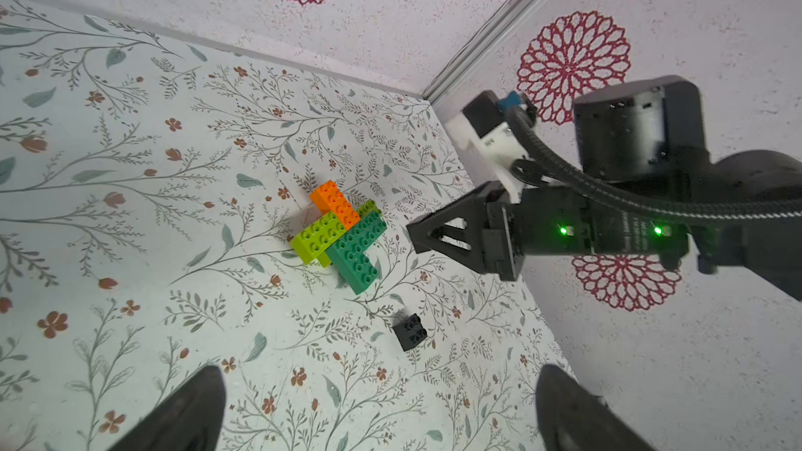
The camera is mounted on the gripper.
How far should I advance the hand so its fingertips are level with the lime green brick located at (x=327, y=228)? Use inches. Round it.
Answer: Approx. 11 in.
Is the target, the lime green brick located at (x=327, y=228), left or right of where the fingers are?
Answer: Left, judging by the image.
Determine whether the orange brick located at (x=327, y=195) is within 7 in of the end-effector fingertips. Reply YES or NO.
Answer: NO.
